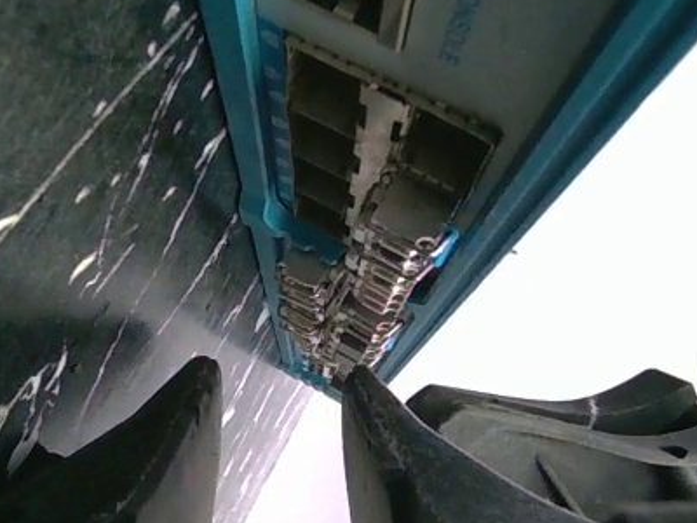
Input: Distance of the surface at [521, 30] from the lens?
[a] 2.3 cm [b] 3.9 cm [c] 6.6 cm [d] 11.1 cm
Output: [c] 6.6 cm
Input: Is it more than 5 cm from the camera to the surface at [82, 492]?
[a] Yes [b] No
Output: [a] Yes
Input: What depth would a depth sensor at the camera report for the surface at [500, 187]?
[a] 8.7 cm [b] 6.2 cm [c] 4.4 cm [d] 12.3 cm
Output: [a] 8.7 cm
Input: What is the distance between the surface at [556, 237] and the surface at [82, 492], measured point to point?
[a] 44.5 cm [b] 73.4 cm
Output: [b] 73.4 cm
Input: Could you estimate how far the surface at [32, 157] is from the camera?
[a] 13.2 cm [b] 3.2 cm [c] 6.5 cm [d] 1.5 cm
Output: [c] 6.5 cm
